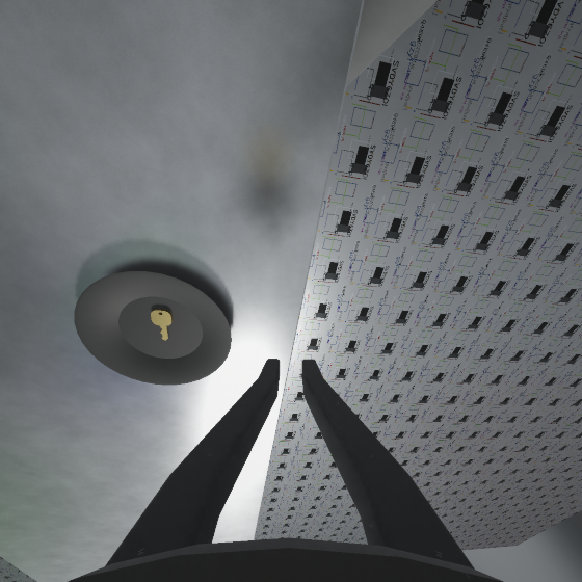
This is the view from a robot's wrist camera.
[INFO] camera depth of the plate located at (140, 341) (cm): 27.0
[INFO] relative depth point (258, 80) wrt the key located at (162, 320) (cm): -8.6
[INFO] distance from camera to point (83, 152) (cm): 18.0
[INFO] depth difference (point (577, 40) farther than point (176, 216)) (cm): 45.1
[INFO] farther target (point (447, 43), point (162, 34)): point (447, 43)
